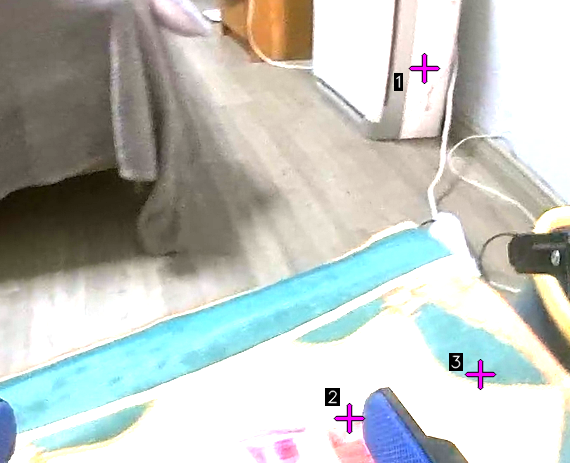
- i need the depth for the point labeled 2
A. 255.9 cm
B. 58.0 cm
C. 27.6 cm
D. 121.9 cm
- C
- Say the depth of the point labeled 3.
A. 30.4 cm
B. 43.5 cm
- A
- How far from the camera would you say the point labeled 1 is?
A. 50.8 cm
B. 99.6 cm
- B
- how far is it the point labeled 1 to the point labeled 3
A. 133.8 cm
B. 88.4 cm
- B
